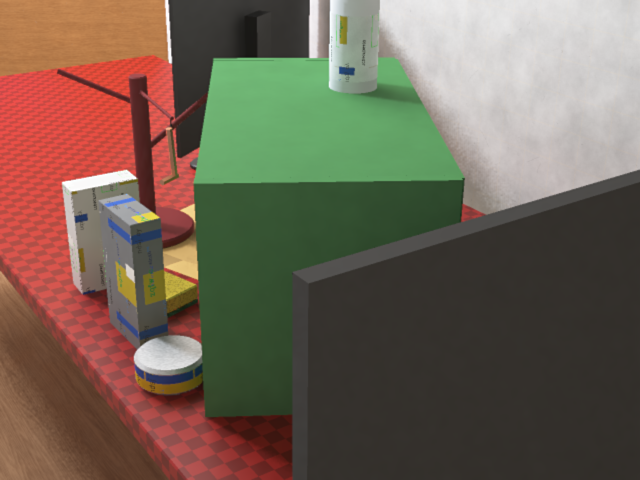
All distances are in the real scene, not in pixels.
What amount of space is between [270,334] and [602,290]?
0.36 metres

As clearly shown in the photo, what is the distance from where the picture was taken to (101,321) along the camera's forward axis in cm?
123.3

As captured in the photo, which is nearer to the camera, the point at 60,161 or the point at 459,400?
the point at 459,400

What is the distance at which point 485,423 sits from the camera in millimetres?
798

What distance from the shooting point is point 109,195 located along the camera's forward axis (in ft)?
4.15

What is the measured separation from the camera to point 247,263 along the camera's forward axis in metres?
0.96

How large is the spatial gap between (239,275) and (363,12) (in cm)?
41.1

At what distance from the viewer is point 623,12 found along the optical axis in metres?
1.31

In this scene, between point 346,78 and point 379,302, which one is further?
point 346,78

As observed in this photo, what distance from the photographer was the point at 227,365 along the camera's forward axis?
101.6 cm

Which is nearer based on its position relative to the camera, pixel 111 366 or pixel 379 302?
pixel 379 302

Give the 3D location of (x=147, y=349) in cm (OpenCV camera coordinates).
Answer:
(-20.5, 13.0, 110.5)

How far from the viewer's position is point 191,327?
1.22 m

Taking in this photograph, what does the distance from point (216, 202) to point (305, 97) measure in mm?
318

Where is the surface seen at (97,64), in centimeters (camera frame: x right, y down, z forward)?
(-58.6, -46.2, 244.7)

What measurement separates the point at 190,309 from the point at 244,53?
61.5 cm

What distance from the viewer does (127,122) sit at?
6.575ft
